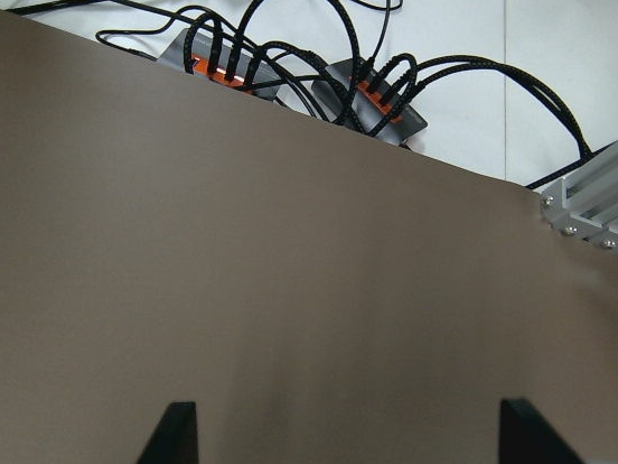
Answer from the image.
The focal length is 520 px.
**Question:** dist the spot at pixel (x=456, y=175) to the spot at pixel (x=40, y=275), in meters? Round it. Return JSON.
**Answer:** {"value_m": 0.28}

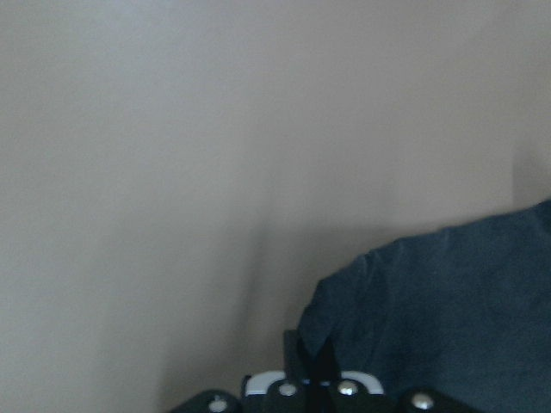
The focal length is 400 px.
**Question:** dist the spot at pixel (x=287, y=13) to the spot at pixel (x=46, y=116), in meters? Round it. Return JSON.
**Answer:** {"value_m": 0.16}

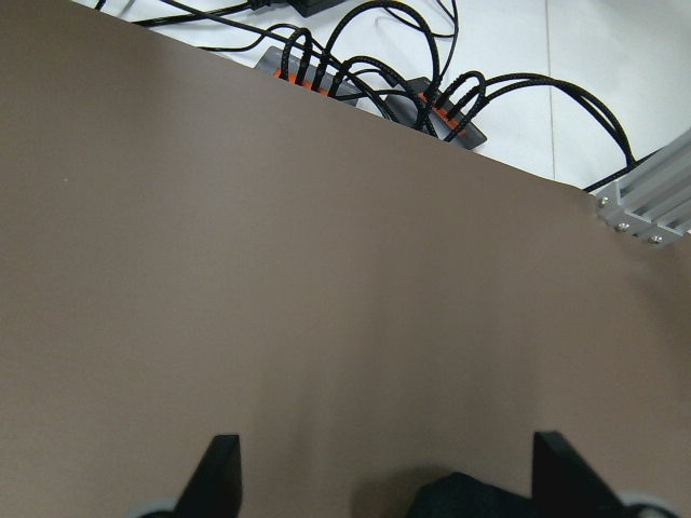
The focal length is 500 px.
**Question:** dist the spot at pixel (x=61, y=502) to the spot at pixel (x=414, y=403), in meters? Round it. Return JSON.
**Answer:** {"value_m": 0.18}

